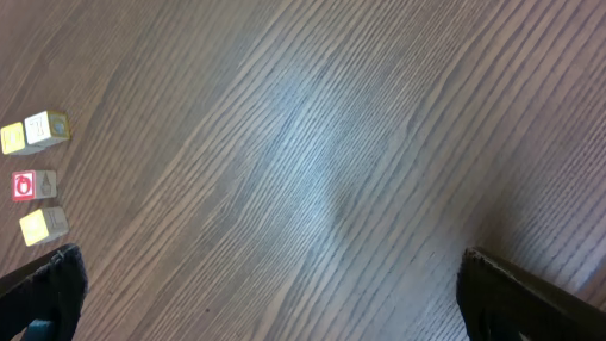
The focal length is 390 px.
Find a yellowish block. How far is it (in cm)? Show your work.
Location: (43, 223)
Edges: (39, 209), (49, 241)
Apparent span = sqrt((49 - 39)^2 + (241 - 209)^2) = 34 px
Actual span: about 3.5 cm
Depth = focal length * actual span / apparent span = 390 * 3.5 / 34 = 40.1 cm
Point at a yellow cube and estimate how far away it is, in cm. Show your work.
Location: (14, 143)
Edges: (15, 123), (23, 154)
Apparent span = sqrt((23 - 15)^2 + (154 - 123)^2) = 32 px
Actual span: about 3.5 cm
Depth = focal length * actual span / apparent span = 390 * 3.5 / 32 = 42.7 cm
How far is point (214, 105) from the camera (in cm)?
39.6
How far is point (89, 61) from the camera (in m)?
0.442
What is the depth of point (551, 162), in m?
0.315
